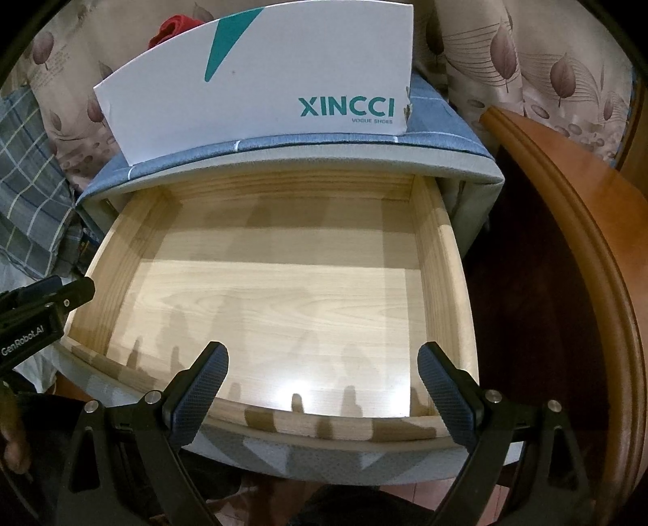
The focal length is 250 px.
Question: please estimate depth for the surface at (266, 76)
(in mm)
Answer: 130 millimetres

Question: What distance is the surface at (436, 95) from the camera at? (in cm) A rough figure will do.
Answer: 23 centimetres

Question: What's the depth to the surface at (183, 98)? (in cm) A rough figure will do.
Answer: 14 centimetres

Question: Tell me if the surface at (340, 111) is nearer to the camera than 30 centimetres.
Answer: Yes

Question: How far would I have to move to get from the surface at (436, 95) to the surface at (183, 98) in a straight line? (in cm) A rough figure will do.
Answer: 29 centimetres

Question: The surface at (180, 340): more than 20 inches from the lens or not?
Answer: No

